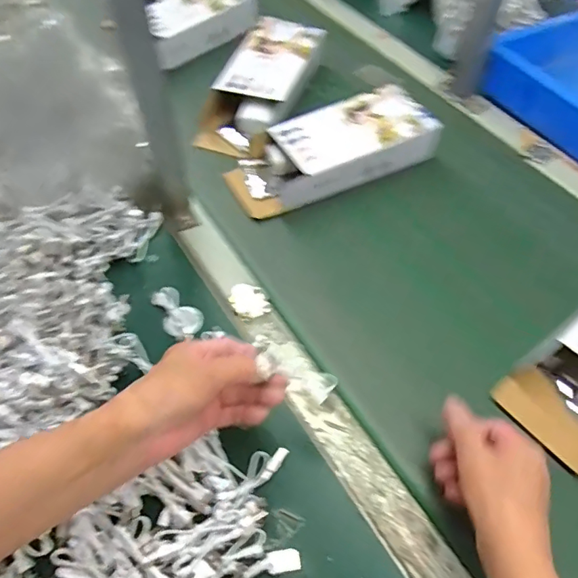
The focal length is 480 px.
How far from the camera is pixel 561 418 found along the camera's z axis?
0.435m

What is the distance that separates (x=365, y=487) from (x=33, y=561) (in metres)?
0.262

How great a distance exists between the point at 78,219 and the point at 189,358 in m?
0.258

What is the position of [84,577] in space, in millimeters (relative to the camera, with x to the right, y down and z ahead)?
(-145, 205, 343)

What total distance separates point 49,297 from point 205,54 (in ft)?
1.713

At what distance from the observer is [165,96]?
2.522ft

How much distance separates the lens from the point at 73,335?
415 millimetres

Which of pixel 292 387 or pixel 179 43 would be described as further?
pixel 179 43

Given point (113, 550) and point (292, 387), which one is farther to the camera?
point (292, 387)

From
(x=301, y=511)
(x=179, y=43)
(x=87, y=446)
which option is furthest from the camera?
(x=179, y=43)

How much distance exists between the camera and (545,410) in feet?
1.441

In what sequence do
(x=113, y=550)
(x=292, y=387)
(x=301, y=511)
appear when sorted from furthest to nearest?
1. (x=292, y=387)
2. (x=301, y=511)
3. (x=113, y=550)

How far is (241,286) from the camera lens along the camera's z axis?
1.683ft

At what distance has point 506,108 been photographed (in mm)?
670

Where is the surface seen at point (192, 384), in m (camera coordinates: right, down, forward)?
(-0.065, 0.064, 0.324)

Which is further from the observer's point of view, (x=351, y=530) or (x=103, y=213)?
(x=103, y=213)

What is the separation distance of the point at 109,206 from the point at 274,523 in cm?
35.7

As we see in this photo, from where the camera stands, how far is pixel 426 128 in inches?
23.30

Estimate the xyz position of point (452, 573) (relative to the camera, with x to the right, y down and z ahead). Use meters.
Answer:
(0.124, 0.216, 0.366)

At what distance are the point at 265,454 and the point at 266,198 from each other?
306 millimetres

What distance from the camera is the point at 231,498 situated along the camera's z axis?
1.230 ft

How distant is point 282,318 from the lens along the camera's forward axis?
1.650ft

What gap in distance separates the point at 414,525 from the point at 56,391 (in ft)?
0.995
